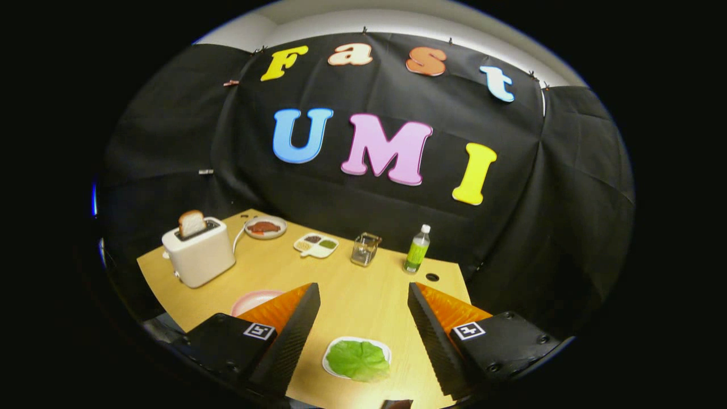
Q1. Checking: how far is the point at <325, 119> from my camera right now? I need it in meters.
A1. 0.732 meters

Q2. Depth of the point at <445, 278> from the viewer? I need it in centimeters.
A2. 62.2 centimeters

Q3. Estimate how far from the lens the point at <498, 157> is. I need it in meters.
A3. 0.656 meters

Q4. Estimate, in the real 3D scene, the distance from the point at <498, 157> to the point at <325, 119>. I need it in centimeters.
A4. 81.2 centimeters

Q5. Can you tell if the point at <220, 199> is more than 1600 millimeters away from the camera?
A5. no

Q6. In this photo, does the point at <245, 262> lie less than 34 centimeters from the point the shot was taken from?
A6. no

